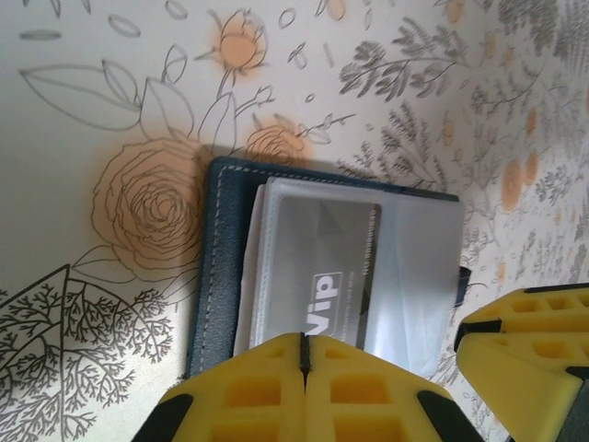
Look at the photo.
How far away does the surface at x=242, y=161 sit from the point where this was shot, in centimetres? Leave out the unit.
11.4
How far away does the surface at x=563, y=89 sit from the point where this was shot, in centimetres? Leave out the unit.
31.7
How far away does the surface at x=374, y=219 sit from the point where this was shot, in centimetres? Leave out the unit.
14.9
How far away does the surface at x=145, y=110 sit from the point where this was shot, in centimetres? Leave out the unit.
9.7
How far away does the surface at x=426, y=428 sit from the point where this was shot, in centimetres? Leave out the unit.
5.3
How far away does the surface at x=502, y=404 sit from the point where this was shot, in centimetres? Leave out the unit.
12.3
